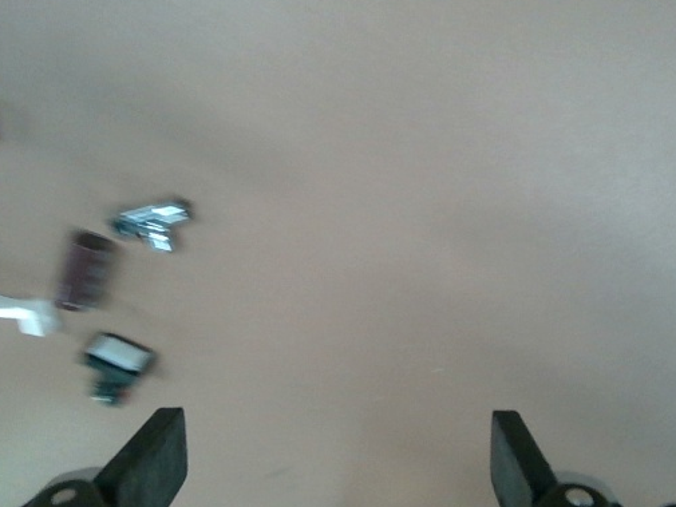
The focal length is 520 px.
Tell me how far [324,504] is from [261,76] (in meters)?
0.393

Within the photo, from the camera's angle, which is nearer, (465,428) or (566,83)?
(566,83)

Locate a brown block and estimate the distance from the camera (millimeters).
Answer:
(85, 272), 429 millimeters

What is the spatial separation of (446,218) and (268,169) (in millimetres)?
145

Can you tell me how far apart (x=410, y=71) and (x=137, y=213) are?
23.8cm

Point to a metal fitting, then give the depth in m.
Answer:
(151, 222), 0.415 m

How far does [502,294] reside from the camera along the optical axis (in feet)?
1.379

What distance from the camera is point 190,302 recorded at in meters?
0.451

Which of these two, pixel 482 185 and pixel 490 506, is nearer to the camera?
pixel 482 185

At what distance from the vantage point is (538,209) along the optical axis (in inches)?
15.58

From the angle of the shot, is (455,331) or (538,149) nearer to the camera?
(538,149)

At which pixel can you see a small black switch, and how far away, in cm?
(117, 363), 44.4 cm

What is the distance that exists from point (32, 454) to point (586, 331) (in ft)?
1.722

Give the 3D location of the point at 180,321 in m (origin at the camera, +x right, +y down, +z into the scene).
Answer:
(-0.136, 0.059, 0.458)

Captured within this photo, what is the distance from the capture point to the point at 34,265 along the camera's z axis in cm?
45.6

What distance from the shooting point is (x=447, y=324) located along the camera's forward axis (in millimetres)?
433

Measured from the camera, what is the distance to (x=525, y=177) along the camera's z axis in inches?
15.33

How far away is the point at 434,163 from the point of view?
1.293 ft

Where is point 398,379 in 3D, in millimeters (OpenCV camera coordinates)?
(53, 110, 454)

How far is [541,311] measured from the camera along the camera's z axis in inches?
16.59
